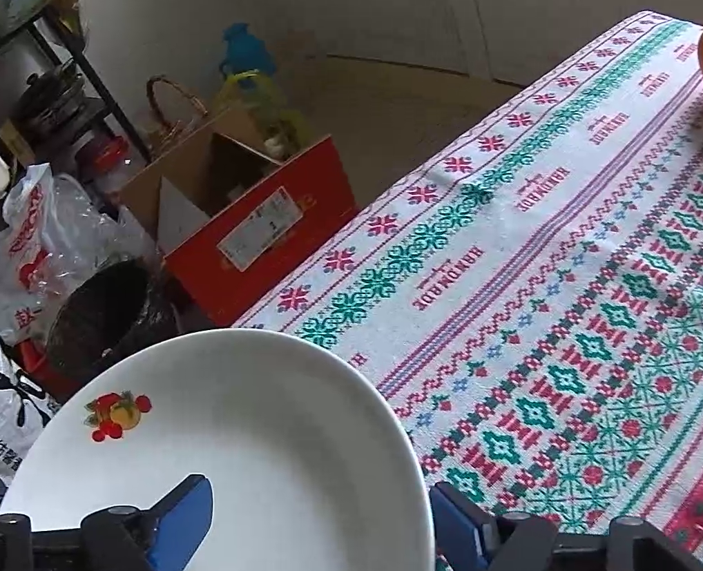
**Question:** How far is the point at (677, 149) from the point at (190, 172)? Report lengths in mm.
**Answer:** 878

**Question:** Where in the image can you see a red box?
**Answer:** (262, 227)

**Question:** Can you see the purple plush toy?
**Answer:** No

